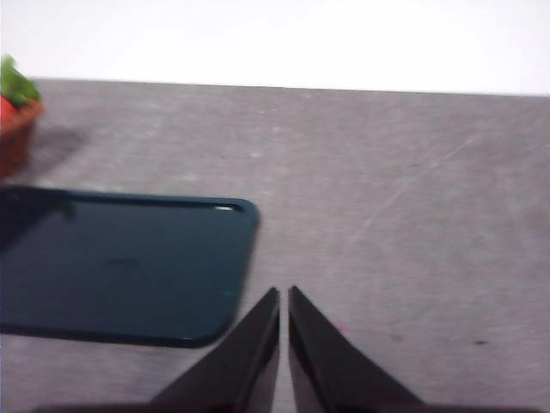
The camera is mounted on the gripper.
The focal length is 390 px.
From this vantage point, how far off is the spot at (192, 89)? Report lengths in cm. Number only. 68.2
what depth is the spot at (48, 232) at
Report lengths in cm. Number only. 33.3
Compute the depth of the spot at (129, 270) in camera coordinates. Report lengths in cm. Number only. 29.6
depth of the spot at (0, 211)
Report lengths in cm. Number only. 36.1
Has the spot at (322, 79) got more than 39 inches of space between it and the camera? No
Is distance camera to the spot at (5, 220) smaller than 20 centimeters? No
